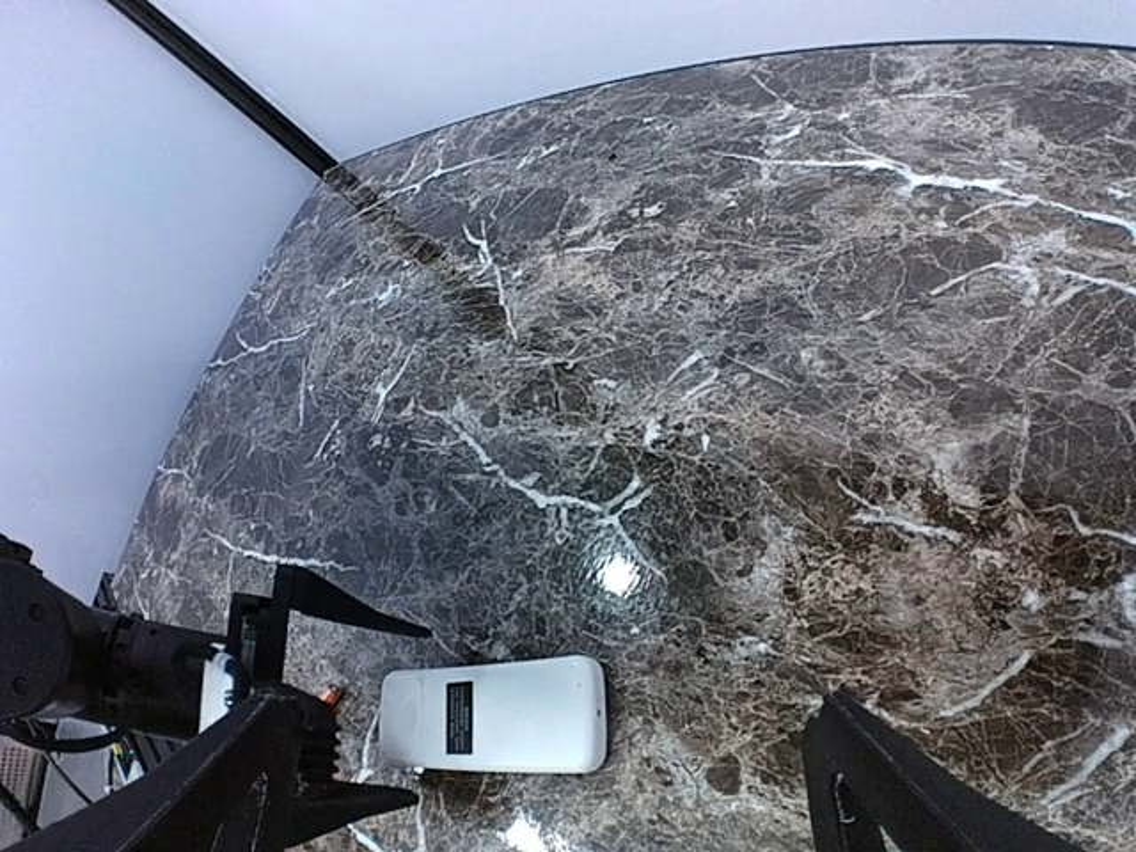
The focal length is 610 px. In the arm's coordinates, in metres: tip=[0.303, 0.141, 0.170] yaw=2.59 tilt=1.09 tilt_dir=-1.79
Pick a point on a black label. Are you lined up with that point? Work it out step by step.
Black label: pixel (458, 693)
Spot straight below the gripper: (772, 735)
Offset right in the picture ≈ -0.149 m
Offset up in the picture ≈ 0.030 m
Picture right, in the arm's axes = (cos(yaw), sin(yaw)) = (cos(2.59), sin(2.59)) = (-0.852, 0.524)
Picture up, in the arm's axes = (-sin(yaw), cos(yaw)) = (-0.524, -0.852)
Move = offset right * picture right + offset up * picture up = -0.149 * (-0.852, 0.524) + 0.030 * (-0.524, -0.852) = (0.111, -0.104) m
New position = tip + move = (0.303, 0.141) + (0.111, -0.104) = (0.414, 0.037) m
Distance to move = sqrt(0.111^2 + (-0.104)^2) = 0.152 m
Lined up (within 0.02 m)? 0.152 >= 0.02, so no
